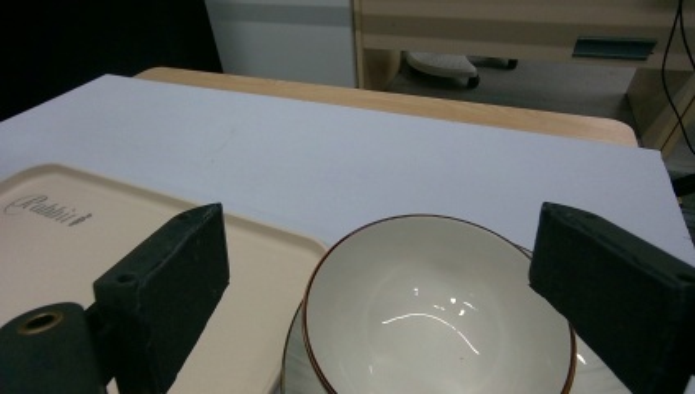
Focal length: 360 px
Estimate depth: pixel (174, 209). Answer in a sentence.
The range from the camera to pixel (174, 209) is 12.6 inches.

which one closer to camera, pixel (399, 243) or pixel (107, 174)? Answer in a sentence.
In this photo, of pixel (399, 243) and pixel (107, 174), the one closer to the camera is pixel (399, 243).

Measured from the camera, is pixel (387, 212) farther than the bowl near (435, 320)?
Yes.

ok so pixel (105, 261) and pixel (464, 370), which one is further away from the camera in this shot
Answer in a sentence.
Of pixel (105, 261) and pixel (464, 370), the one farther from the camera is pixel (105, 261).

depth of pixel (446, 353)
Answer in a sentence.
The picture puts pixel (446, 353) at a depth of 7.5 inches.

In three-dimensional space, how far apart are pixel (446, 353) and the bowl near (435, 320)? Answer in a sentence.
The vector from pixel (446, 353) to the bowl near (435, 320) has a length of 0.7 inches.

